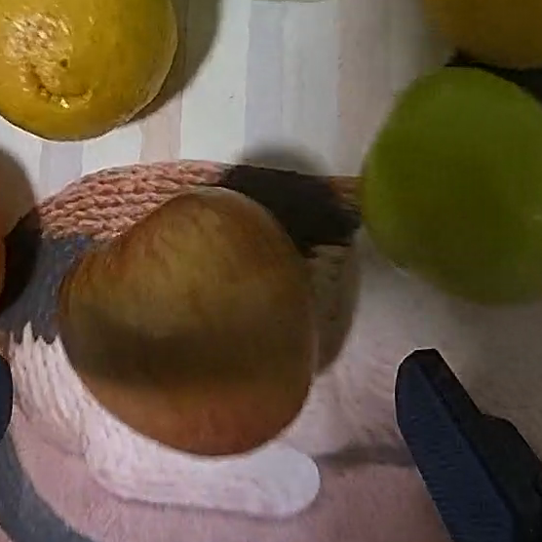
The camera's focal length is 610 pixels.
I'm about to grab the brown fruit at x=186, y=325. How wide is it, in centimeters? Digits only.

5.7

